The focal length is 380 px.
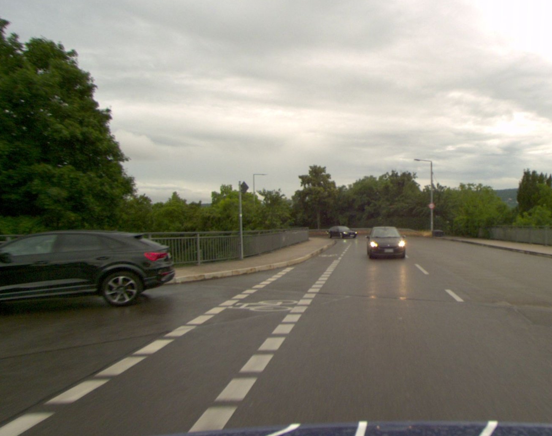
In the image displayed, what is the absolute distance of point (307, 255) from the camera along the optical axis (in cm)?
1969

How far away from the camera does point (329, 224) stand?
64.1 metres

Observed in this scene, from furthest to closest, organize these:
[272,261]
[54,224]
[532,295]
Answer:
1. [272,261]
2. [54,224]
3. [532,295]

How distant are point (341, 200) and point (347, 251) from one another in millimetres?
37958

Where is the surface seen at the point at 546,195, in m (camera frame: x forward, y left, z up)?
(30.39, -24.63, 2.12)

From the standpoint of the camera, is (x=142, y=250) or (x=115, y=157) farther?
(x=115, y=157)

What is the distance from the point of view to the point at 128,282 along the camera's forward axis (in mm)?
8591

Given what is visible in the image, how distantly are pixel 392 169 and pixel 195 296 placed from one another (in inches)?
1938

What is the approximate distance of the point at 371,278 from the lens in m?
11.3

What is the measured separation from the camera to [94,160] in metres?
15.7

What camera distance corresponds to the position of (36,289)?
830 cm

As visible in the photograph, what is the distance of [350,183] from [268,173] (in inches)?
592

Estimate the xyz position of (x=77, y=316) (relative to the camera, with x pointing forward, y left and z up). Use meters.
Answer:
(8.60, 3.68, -1.95)

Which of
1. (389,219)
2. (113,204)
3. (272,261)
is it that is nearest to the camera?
(113,204)

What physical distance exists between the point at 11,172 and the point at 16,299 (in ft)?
24.9

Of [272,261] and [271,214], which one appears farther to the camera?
[271,214]

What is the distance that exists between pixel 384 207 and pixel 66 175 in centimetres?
4423

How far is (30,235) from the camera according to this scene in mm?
14173

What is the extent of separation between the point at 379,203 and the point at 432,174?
1534cm

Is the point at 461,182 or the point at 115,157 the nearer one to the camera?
the point at 115,157

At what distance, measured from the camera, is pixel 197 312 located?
8.21 meters

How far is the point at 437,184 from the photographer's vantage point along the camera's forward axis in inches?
1731

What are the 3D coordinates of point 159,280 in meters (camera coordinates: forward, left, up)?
(8.76, 2.25, -1.31)
